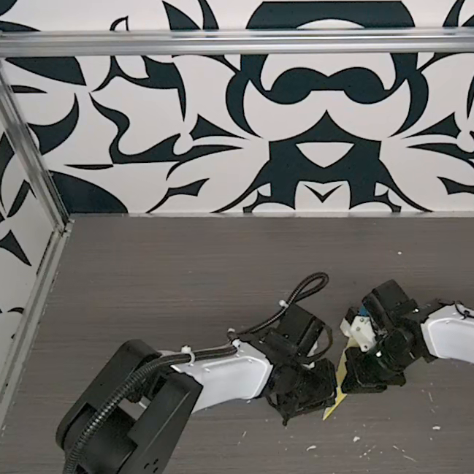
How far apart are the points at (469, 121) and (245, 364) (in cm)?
74.0
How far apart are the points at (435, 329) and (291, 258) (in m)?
0.607
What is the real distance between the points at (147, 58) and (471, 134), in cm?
65.3
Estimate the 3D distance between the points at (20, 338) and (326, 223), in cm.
67.7
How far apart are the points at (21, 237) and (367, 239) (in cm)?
73.2
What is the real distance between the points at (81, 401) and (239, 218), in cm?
79.0
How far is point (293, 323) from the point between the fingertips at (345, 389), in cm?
24.0
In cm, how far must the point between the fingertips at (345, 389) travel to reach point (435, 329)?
30.3
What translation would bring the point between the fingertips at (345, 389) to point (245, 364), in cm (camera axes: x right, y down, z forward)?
-14.5, -9.6, -31.7
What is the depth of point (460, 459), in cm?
89.2
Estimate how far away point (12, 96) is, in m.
1.043
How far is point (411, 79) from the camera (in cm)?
104.3
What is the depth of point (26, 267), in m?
1.169
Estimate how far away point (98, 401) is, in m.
0.523
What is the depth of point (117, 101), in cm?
106.2
